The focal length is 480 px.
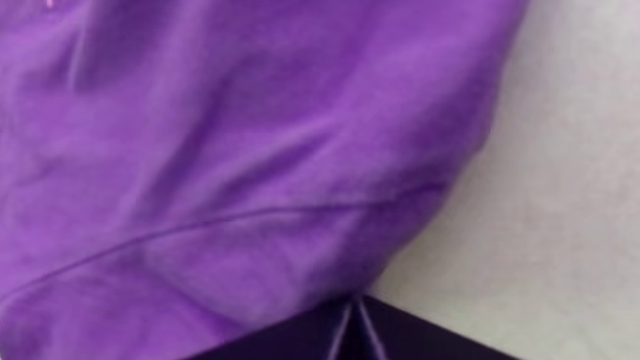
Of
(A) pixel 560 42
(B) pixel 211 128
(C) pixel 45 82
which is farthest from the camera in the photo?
(C) pixel 45 82

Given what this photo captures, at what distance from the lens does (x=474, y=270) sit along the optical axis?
0.355ft

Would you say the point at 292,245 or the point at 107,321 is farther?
the point at 107,321

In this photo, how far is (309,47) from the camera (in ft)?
0.324

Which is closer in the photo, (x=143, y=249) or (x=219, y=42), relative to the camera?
(x=219, y=42)

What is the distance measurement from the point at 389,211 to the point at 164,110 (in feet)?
0.192

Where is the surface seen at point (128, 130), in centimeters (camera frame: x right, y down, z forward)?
(-5.2, -1.3, 12.1)

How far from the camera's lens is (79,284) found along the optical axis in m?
0.138

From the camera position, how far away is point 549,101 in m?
0.092

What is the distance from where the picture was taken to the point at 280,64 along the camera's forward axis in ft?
0.331

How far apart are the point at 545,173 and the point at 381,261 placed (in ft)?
0.135

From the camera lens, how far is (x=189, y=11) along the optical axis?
4.07 inches

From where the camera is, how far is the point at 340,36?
0.317 feet

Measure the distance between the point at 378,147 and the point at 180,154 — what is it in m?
0.049

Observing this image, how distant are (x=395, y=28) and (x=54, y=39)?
0.336ft

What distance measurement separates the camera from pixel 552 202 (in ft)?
0.320

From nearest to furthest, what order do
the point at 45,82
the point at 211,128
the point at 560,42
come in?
1. the point at 560,42
2. the point at 211,128
3. the point at 45,82

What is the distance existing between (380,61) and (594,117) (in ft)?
0.157

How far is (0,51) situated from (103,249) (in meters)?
0.083

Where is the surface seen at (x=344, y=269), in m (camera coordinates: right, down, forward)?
(0.005, 0.019, 0.100)

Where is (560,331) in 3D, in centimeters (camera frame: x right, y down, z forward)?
(6.0, 3.8, 10.5)

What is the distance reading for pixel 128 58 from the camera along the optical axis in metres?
0.116
